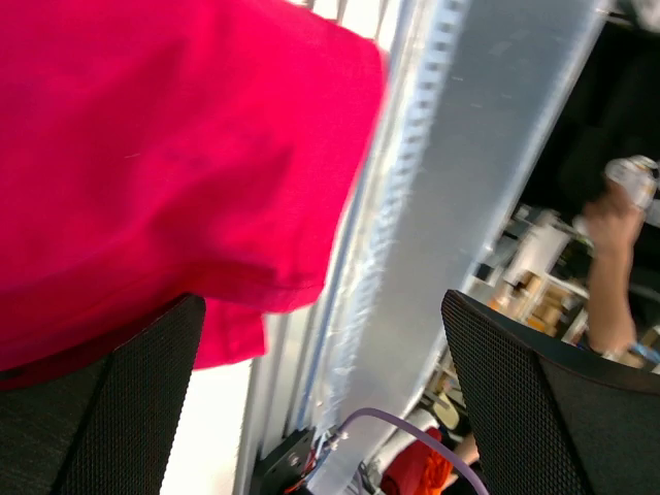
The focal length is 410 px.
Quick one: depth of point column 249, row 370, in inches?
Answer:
9.5 in
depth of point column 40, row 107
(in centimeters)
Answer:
8.6 cm
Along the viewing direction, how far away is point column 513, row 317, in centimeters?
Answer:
337.0 cm
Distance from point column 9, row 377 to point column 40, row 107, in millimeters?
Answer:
55 mm
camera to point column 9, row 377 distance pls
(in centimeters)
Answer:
7.0 cm
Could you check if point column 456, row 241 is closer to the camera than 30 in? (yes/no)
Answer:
yes
